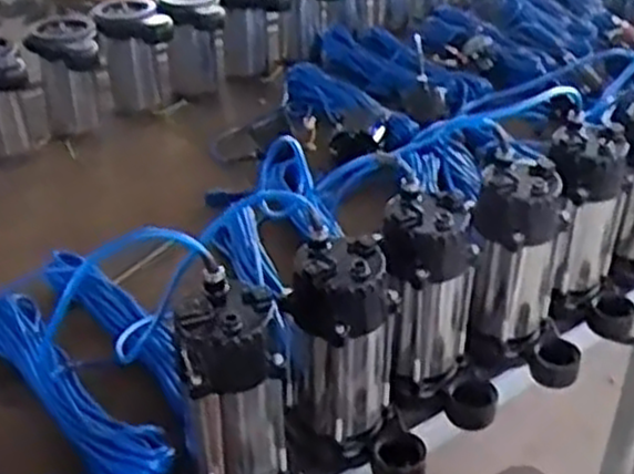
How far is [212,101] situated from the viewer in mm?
1673

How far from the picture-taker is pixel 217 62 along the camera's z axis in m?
1.869

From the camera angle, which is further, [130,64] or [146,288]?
[130,64]

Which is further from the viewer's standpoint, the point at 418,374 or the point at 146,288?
the point at 146,288

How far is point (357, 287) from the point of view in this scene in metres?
0.818

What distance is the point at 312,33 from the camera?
6.229ft

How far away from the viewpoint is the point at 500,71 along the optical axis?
185.6 cm

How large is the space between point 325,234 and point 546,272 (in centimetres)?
31.7

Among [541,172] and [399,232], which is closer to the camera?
[399,232]

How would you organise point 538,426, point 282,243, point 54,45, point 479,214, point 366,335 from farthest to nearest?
point 538,426 → point 54,45 → point 282,243 → point 479,214 → point 366,335

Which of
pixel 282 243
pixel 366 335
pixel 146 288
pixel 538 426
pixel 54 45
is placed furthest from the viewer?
pixel 538 426

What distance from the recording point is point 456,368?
102.6cm

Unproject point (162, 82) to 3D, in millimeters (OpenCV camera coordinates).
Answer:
(-310, -310, 1780)

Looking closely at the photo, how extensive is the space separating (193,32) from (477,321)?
94.0 centimetres

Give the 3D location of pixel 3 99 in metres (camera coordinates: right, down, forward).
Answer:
(-0.561, -0.247, 1.593)

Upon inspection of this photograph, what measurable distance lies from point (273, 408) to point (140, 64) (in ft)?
3.287

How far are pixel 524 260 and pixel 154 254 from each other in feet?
1.792

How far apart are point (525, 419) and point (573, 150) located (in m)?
1.004

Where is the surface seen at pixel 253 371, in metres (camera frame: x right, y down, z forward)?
(-0.057, 0.121, 0.790)

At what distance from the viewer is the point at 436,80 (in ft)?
5.339

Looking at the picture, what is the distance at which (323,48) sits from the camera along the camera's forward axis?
190.7 centimetres

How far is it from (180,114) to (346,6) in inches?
19.96

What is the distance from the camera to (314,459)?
3.007ft
